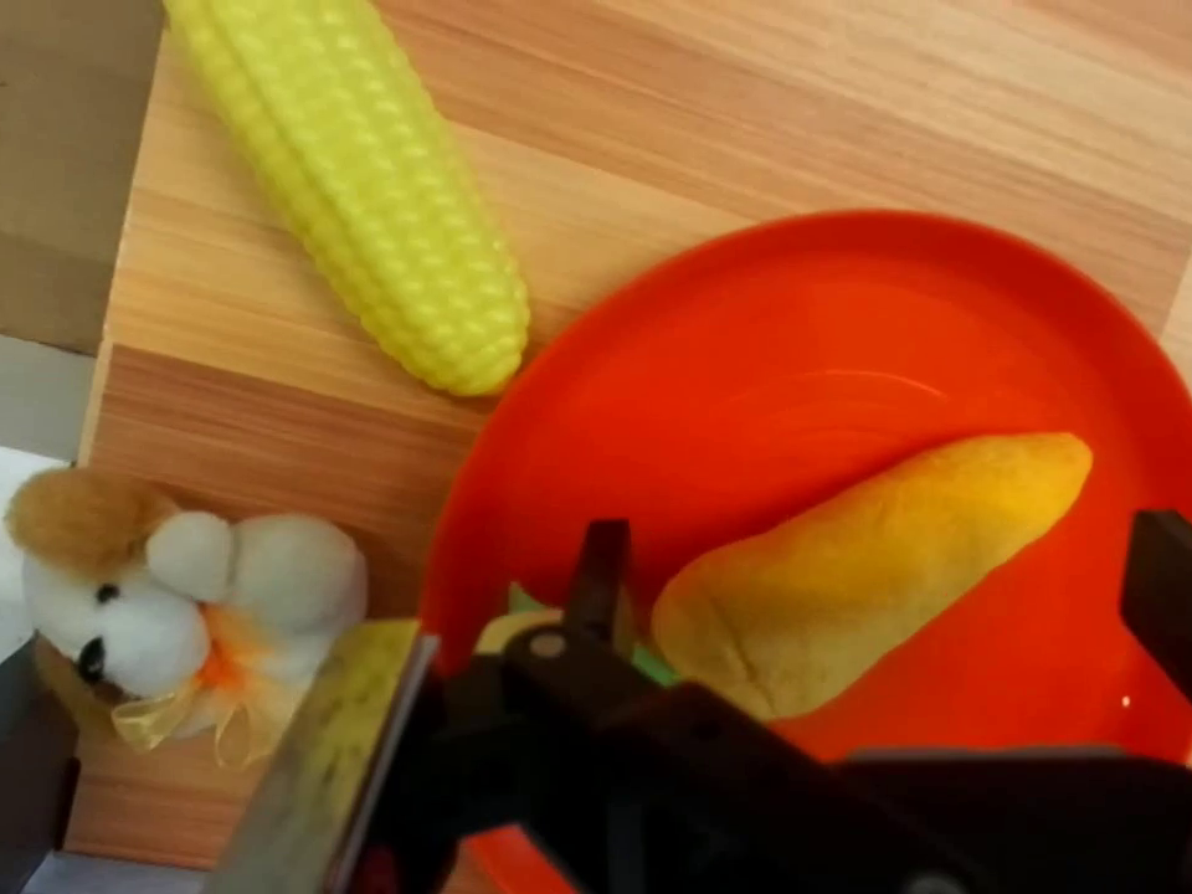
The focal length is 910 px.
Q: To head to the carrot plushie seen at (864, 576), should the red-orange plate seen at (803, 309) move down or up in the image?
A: down
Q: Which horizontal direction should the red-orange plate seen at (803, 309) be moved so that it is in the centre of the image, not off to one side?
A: left
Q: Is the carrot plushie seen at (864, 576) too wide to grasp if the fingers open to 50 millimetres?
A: no
